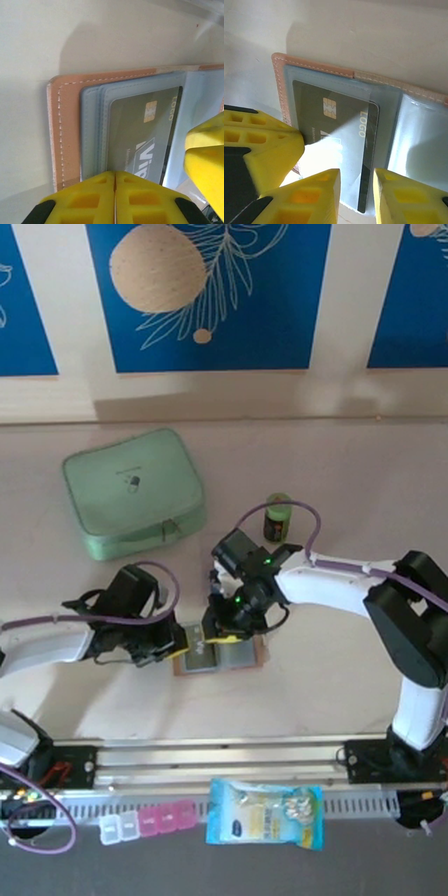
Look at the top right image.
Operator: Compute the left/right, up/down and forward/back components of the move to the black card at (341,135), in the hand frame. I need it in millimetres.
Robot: 9 millimeters to the left, then 13 millimeters up, then 20 millimeters forward
